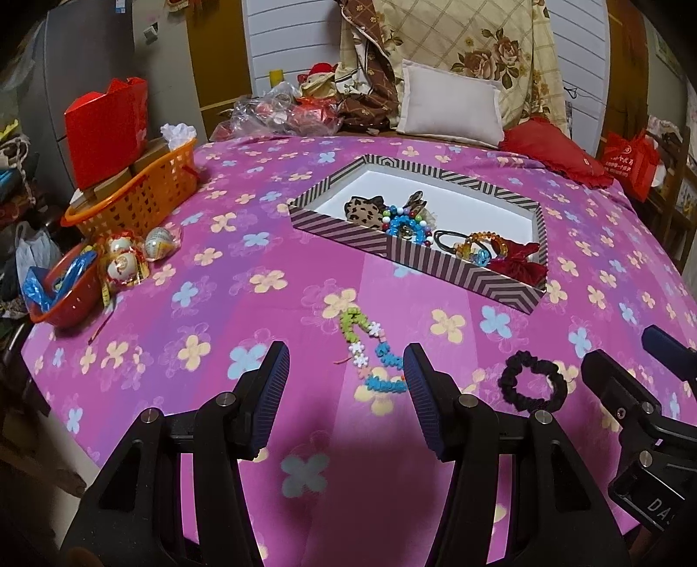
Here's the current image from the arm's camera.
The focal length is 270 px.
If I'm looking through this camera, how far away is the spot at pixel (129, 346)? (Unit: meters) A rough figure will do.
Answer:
0.23 m
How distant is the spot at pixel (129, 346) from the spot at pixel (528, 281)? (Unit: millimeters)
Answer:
459 mm
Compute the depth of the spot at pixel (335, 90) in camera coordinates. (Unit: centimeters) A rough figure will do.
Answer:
84 cm
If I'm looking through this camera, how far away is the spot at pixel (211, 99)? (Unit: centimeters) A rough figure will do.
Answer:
101 cm
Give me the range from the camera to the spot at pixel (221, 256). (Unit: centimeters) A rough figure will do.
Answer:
33 cm
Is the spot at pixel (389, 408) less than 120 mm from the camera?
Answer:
no
